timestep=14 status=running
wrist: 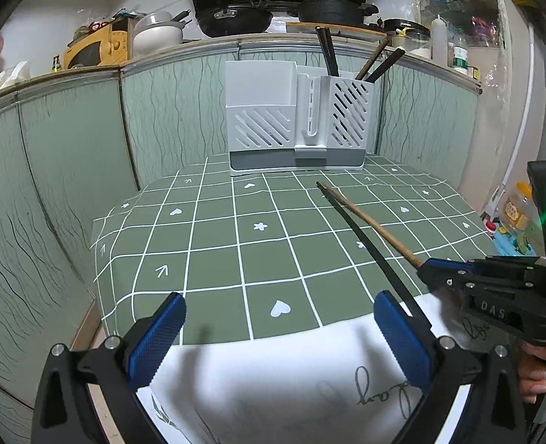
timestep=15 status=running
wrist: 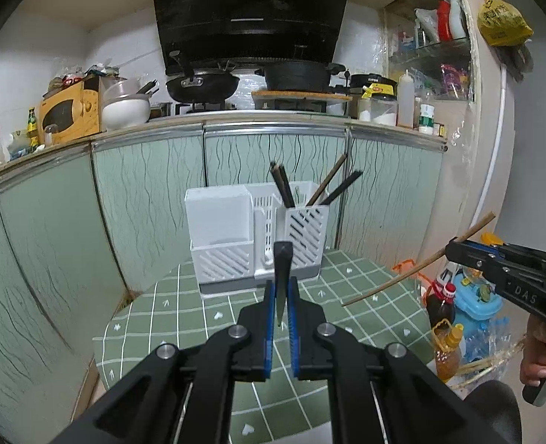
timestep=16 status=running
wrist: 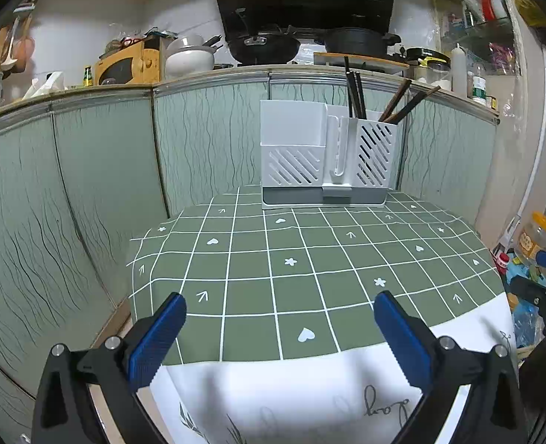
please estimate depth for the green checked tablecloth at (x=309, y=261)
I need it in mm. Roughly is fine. 269 mm
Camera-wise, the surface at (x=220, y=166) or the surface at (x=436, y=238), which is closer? the surface at (x=436, y=238)
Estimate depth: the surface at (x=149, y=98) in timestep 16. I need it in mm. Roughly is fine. 687 mm
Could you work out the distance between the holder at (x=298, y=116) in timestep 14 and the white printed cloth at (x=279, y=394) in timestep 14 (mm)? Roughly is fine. 346 mm
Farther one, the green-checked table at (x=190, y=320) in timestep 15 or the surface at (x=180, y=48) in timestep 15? the surface at (x=180, y=48) in timestep 15
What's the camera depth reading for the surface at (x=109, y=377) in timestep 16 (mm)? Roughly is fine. 45 mm
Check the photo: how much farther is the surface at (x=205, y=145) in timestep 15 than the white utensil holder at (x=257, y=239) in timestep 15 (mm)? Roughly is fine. 278 mm
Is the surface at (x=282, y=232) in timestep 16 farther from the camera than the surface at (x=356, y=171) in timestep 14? no
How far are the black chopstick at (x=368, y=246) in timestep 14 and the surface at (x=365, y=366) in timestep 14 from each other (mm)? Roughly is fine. 125 mm
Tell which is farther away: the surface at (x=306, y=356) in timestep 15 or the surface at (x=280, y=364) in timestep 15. the surface at (x=280, y=364) in timestep 15
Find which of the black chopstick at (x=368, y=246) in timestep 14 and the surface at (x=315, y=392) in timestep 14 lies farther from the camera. the black chopstick at (x=368, y=246) in timestep 14
